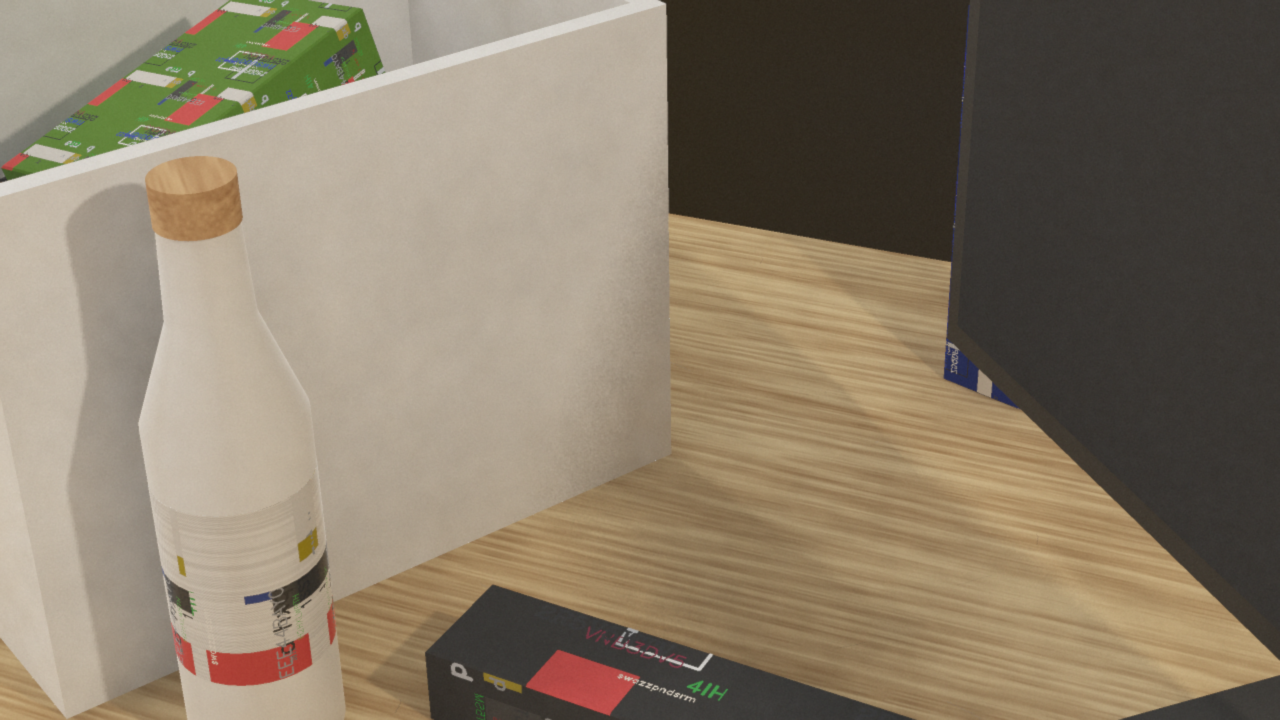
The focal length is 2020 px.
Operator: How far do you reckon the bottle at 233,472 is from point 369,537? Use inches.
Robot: 6.3 in
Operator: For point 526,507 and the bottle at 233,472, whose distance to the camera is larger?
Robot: point 526,507
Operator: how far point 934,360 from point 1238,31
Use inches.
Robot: 15.4 in
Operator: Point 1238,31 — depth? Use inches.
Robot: 25.1 in
